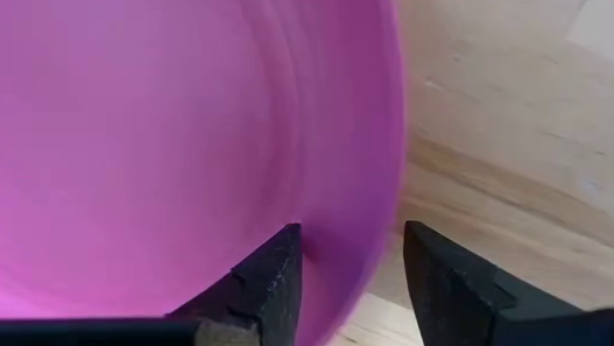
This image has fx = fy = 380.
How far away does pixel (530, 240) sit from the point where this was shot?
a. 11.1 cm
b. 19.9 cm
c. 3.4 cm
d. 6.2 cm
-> a.
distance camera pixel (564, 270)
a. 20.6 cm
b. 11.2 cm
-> b.
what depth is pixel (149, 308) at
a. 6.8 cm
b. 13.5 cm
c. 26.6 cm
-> b.
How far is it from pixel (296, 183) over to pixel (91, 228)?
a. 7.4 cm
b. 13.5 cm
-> a.
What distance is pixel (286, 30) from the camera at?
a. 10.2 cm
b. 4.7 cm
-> a.
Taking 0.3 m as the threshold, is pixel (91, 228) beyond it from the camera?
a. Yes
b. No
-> b.
